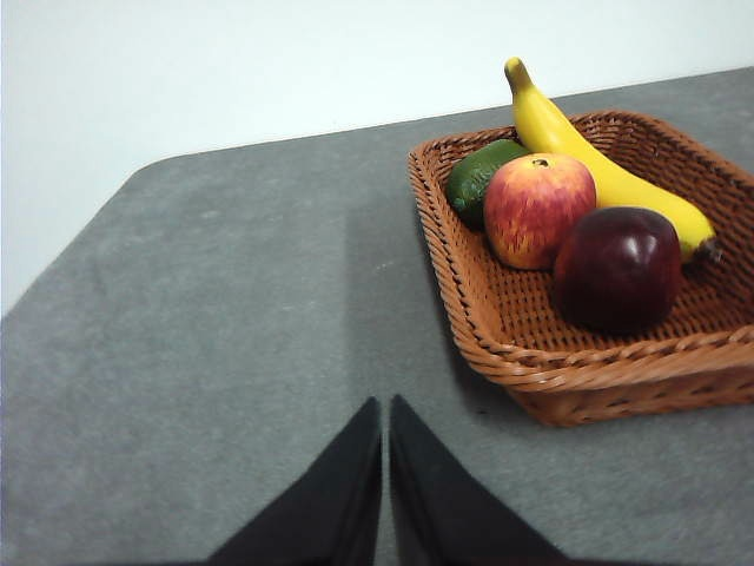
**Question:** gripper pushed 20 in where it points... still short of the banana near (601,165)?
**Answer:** no

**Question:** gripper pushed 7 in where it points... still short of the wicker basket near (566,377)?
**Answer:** no

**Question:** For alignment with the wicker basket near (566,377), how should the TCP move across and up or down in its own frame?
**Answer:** 2.7 in to the right and 1.3 in down

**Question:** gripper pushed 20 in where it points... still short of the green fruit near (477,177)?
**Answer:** no

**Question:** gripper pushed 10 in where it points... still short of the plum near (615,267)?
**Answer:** no

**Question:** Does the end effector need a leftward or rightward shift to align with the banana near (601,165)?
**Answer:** right

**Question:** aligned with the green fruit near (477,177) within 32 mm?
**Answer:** no

